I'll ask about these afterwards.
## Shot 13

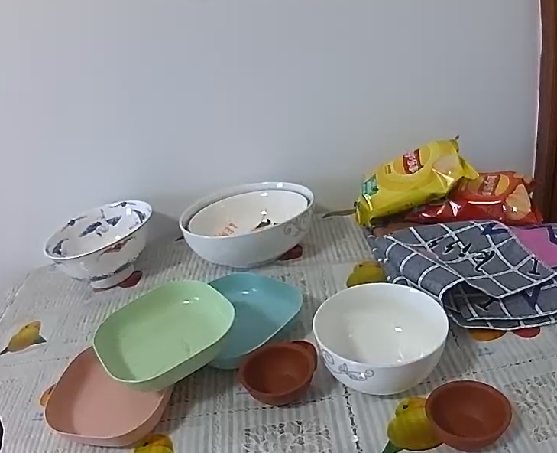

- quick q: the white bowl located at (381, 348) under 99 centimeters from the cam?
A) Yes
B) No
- A
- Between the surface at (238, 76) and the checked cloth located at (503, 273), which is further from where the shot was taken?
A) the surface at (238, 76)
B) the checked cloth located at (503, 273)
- A
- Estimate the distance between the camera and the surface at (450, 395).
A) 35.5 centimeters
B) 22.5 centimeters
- A
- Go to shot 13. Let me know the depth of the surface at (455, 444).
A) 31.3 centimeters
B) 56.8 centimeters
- A
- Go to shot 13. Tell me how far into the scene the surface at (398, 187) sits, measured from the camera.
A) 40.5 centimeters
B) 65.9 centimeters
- B
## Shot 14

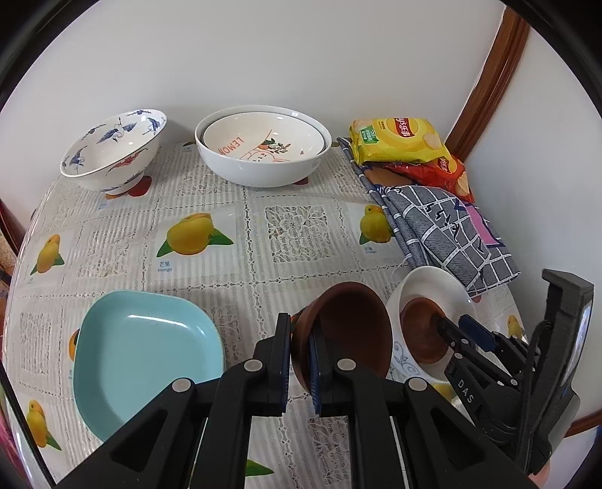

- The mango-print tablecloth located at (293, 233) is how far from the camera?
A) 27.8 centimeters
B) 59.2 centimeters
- A
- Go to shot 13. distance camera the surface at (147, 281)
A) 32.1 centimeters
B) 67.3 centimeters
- B
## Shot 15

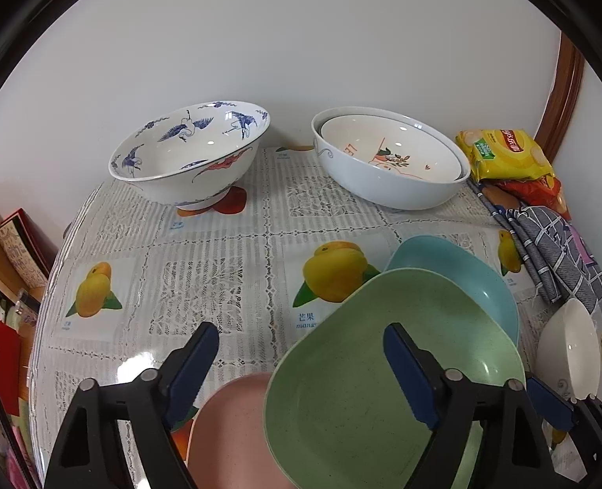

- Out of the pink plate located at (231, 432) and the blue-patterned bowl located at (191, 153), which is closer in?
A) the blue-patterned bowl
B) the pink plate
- B
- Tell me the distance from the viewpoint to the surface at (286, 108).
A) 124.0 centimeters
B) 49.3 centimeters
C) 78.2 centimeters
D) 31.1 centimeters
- D
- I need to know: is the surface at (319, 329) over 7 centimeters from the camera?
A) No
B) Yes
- B
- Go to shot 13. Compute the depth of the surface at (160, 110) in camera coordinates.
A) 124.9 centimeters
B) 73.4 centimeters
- B
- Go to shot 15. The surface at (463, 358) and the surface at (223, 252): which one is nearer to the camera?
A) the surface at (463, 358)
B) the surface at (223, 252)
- A
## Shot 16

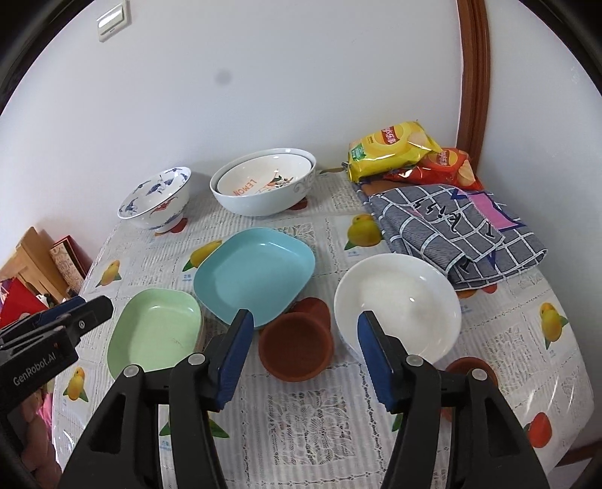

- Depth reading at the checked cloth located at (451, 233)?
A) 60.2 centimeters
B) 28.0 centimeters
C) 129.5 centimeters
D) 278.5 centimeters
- B
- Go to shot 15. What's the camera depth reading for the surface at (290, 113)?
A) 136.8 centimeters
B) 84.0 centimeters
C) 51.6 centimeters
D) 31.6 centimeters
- D
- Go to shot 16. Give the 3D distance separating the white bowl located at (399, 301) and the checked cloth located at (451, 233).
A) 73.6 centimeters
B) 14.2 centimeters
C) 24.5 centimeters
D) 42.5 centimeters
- B
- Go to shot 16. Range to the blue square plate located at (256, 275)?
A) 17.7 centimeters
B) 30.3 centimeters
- B
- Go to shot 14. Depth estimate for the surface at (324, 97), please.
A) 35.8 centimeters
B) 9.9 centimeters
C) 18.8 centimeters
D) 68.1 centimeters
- A
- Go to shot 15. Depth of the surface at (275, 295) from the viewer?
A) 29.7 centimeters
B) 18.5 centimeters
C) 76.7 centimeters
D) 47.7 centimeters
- B
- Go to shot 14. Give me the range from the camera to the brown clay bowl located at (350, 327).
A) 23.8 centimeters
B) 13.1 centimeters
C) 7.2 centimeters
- B
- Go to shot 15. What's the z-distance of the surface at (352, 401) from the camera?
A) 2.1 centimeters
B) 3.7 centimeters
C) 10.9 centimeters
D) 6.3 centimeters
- C
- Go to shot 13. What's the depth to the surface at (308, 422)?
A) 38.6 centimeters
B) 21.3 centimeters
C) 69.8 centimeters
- A
